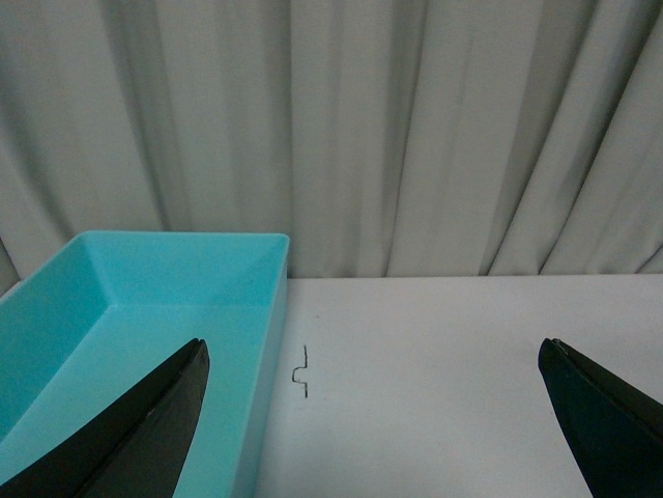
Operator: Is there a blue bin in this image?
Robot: yes
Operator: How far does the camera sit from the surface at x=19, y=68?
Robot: 40 centimetres
